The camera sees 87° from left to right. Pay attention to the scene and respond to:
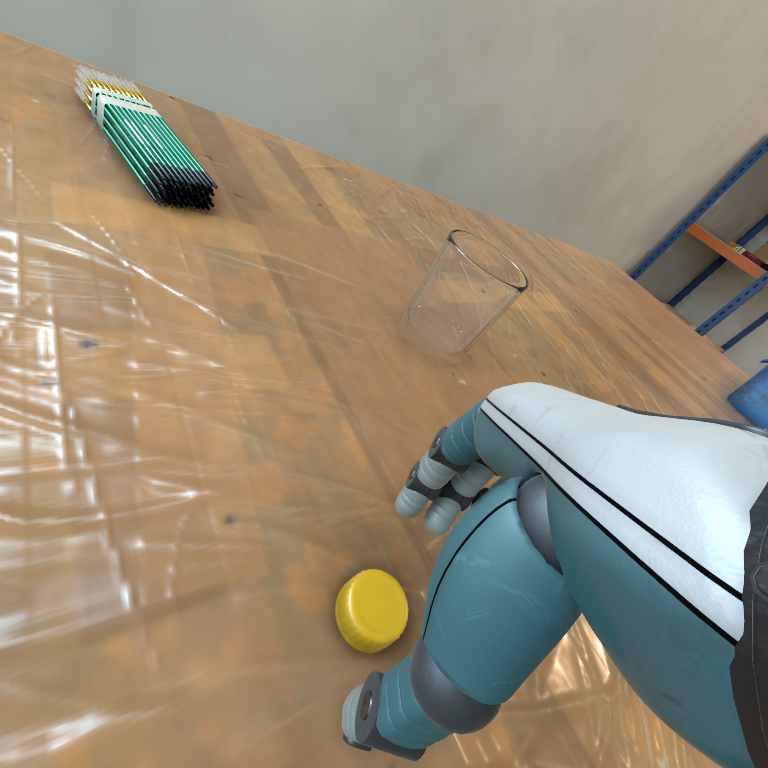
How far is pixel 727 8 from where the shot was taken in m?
1.109

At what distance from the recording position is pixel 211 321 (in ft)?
0.875

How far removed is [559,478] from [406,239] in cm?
52.2

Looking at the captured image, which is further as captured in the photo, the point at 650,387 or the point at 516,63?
the point at 516,63

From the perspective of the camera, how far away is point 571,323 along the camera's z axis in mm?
653

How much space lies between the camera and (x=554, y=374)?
0.478 metres

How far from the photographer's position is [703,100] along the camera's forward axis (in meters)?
1.352

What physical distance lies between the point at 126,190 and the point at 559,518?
385 millimetres

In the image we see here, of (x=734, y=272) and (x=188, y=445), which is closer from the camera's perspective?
(x=188, y=445)

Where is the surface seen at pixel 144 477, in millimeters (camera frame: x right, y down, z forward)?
(-106, 41, 180)

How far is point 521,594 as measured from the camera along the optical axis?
79mm

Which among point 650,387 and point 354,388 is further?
point 650,387

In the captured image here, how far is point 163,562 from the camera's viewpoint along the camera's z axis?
161mm

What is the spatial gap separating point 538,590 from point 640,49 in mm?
1516

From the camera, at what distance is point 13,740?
0.377 ft

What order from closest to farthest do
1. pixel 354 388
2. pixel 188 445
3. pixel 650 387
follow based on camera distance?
pixel 188 445, pixel 354 388, pixel 650 387

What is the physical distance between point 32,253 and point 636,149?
68.03 inches

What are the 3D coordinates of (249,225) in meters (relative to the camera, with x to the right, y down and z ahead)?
(-0.124, -0.147, 0.376)

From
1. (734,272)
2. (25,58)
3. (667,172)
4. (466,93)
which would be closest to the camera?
(25,58)

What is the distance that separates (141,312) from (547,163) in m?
1.349

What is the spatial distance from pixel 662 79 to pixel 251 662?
5.546 feet

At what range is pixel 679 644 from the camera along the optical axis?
0.050 meters

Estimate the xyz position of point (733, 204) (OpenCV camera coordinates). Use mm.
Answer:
(1773, -911, 2060)
